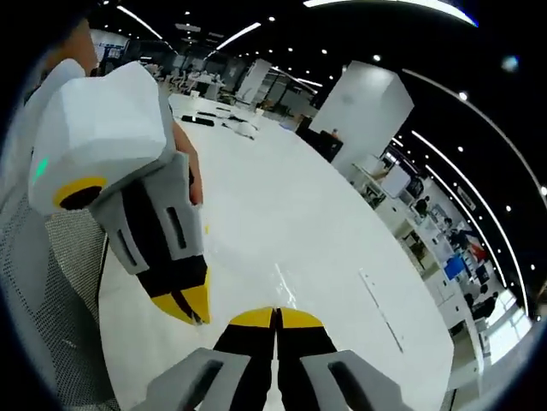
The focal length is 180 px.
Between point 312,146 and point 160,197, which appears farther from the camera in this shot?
point 312,146

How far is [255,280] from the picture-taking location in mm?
299

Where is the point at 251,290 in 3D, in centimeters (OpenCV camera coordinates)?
(-3.7, 11.9, 28.0)

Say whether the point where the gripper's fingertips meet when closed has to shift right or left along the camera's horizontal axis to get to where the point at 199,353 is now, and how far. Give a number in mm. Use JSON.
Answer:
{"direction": "left", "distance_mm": 38}

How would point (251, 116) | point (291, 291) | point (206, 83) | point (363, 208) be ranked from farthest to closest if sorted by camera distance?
1. point (206, 83)
2. point (251, 116)
3. point (363, 208)
4. point (291, 291)

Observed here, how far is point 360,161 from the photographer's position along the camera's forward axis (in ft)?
7.898

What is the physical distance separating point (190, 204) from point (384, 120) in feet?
9.851

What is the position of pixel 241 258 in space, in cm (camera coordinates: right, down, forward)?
(-6.0, 7.1, 31.9)

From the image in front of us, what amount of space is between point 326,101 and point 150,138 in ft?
9.402

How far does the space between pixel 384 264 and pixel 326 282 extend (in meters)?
0.375

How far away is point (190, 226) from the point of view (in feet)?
0.338

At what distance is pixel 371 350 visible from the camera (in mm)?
277

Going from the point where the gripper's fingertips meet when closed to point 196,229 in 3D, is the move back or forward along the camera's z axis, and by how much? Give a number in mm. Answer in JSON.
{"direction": "back", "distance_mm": 22}

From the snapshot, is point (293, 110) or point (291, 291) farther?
point (293, 110)

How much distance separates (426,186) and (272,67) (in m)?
6.144

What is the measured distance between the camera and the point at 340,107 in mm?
2118

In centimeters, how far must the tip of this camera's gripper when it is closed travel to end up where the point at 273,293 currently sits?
18.5

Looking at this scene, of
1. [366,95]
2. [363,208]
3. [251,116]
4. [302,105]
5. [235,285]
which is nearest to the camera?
[235,285]

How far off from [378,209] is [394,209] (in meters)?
0.220

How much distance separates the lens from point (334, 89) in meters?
2.101

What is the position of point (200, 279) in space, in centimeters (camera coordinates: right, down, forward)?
(-5.3, 4.4, 11.8)

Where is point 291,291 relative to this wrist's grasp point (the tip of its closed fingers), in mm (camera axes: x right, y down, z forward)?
(21, 80, 190)

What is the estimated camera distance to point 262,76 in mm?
4247

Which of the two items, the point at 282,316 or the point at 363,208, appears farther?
the point at 363,208

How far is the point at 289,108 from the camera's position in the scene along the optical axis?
191.04 inches

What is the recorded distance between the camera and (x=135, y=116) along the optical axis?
0.051m

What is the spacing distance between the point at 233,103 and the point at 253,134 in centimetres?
445.1
